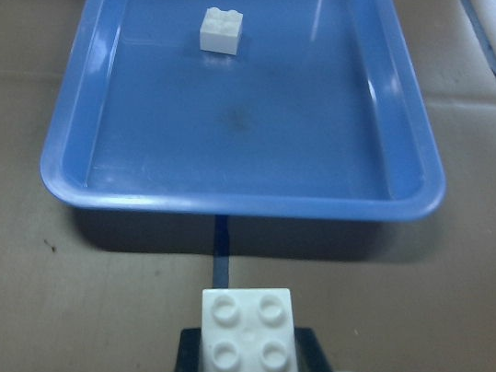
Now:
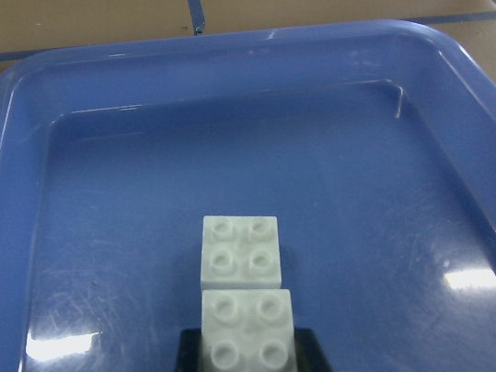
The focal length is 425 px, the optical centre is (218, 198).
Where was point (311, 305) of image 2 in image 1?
[251, 63]
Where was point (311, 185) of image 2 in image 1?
[270, 18]
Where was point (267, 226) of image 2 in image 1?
[237, 20]
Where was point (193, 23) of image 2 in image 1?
out of view
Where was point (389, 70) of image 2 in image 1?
out of view
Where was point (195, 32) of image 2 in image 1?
out of view
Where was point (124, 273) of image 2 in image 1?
[165, 38]
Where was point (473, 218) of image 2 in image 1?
[349, 44]
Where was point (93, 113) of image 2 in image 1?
out of view
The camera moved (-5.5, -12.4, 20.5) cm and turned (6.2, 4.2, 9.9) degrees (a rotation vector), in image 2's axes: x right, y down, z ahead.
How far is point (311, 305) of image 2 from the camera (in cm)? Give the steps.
Match in image 1: (251, 63)
Lens distortion: small
With the camera's turn undone = (251, 63) rotated by (-6.2, -4.2, -9.9) degrees = (200, 111)
Parallax in y = 111 - 305 = -194 px
Pixels from centre = 111 - 198 = -87 px
Depth = (focal length · move down - pixels from centre · move ahead) / parallax = (425 · (-12.4) - (-87) · 20.5) / (-194) = (-5270 - (-1783.5)) / (-194) = -3486.5 / (-194) = 18.0 cm
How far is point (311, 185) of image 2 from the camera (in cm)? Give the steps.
Match in image 1: (270, 18)
Lens distortion: small
With the camera's turn undone = (270, 18) rotated by (-6.2, -4.2, -9.9) degrees = (211, 67)
Parallax in y = 67 - 185 = -118 px
Pixels from centre = 67 - 198 = -131 px
Depth = (focal length · move down - pixels from centre · move ahead) / parallax = (425 · (-12.4) - (-131) · 20.5) / (-118) = (-5270 - (-2685.5)) / (-118) = -2584.5 / (-118) = 21.9 cm
